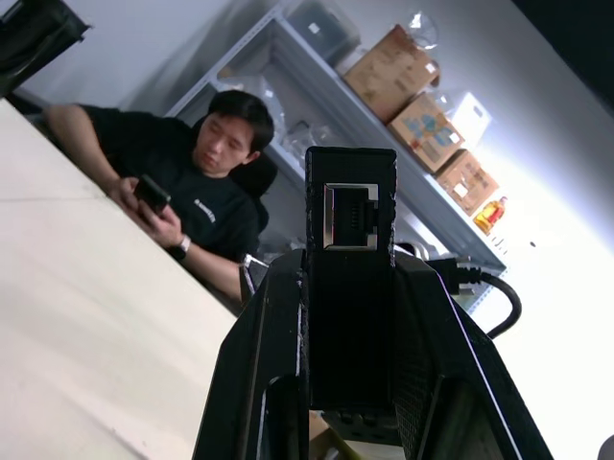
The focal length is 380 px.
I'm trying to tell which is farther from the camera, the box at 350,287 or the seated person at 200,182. the seated person
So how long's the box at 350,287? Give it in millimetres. close to 59 mm
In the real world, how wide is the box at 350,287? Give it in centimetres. 1.9 cm or so.
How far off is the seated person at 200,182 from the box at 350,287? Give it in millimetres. The distance is about 1083 mm.
